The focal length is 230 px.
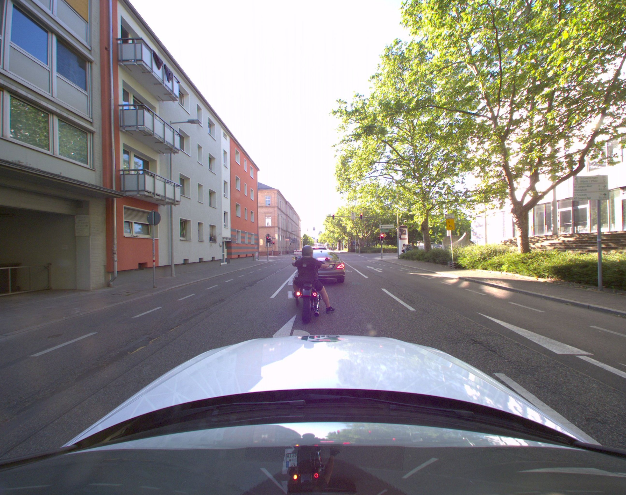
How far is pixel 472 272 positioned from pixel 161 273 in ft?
55.0

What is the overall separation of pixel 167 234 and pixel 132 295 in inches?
215

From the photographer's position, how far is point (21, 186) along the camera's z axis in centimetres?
683

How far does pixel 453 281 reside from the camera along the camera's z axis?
10.3 metres

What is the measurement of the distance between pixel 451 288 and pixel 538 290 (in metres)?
2.45

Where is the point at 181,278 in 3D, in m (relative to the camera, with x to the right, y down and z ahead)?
(-7.27, 1.71, 12.50)

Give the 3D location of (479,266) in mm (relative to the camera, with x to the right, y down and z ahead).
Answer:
(8944, 1134, 12921)

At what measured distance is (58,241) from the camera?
9054 mm

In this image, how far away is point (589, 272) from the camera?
306 inches

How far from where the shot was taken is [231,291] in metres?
8.78

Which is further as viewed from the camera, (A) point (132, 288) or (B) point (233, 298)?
(A) point (132, 288)

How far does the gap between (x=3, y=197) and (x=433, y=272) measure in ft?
58.5

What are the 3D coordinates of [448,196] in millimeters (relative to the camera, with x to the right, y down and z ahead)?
(12685, -4713, 22666)

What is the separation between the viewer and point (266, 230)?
48730mm

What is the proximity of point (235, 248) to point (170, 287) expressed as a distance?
13625 millimetres

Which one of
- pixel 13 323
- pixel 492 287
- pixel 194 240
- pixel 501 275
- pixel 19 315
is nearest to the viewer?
pixel 13 323

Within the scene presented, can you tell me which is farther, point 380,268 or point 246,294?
point 380,268

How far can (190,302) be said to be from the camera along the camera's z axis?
7.16 m

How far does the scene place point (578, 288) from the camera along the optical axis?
7557 mm

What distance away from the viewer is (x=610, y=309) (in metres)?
5.48

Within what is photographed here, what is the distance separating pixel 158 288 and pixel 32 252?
15.6 feet

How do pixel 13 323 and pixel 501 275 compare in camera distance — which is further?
pixel 501 275

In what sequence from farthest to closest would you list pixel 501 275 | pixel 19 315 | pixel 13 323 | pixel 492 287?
pixel 501 275, pixel 492 287, pixel 19 315, pixel 13 323
